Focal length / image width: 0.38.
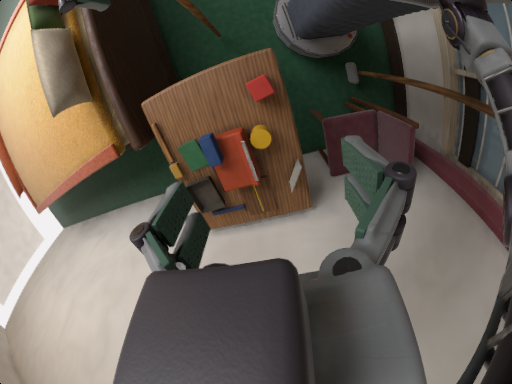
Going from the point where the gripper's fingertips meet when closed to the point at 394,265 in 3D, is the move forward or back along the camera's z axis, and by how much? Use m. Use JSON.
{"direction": "forward", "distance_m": 0.494}

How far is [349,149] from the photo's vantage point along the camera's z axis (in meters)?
0.10

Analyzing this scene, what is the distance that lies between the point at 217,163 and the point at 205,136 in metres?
0.12

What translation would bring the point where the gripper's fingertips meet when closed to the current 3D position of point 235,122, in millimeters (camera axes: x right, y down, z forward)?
(-97, -302, 664)

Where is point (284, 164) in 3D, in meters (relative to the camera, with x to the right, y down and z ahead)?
(0.137, -0.132, 0.910)

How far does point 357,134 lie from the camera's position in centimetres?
109.1

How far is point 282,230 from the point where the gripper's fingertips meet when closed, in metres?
0.94

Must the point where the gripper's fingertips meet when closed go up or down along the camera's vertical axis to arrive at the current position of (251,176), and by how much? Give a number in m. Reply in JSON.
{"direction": "up", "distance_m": 0.067}

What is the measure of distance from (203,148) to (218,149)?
0.208 feet

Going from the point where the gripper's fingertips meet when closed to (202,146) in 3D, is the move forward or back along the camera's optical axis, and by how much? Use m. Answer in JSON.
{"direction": "forward", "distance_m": 0.584}

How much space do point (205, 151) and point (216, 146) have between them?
4.8 cm

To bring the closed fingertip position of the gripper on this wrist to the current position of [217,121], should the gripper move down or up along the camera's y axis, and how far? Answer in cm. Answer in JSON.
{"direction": "up", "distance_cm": 30.9}

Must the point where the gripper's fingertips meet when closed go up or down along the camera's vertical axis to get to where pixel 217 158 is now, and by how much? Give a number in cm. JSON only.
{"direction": "up", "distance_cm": 13.2}

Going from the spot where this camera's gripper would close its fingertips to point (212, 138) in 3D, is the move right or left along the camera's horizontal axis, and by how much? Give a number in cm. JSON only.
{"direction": "left", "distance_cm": 17.7}

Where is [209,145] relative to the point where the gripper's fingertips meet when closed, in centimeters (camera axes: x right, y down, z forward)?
(-18.8, -17.9, 58.2)

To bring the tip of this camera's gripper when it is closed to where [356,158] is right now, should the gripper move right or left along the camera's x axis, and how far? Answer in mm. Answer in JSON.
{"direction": "right", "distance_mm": 48}

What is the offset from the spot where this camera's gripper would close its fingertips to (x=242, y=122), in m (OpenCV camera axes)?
(-0.067, -0.301, 0.664)

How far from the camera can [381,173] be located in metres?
0.07

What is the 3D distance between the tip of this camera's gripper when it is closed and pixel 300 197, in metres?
0.91

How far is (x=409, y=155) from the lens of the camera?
0.77 metres
